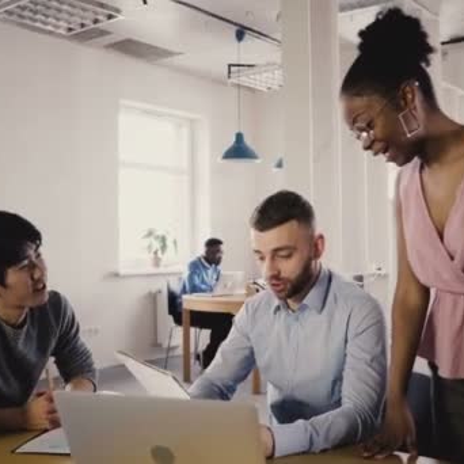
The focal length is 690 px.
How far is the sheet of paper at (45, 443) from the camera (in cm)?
143.1
